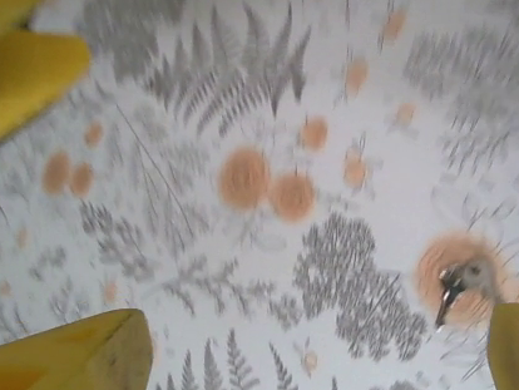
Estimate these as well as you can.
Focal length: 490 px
The gripper needs to line up with the key located at <456, 289>; what side-to-side move does that take in centimeters? 6.7cm to the right
how far do I still have to push forward to be even with the key located at <456, 289>
[centimeters] roughly 10.9cm
